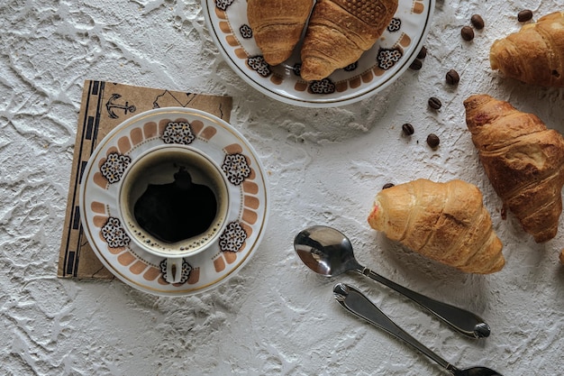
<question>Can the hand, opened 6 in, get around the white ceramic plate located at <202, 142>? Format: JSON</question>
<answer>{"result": true}</answer>
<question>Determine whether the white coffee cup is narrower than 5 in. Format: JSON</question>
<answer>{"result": true}</answer>
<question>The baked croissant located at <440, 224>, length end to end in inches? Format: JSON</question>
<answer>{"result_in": 3.6}</answer>
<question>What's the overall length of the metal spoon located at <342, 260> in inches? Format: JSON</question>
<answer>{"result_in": 5.8}</answer>
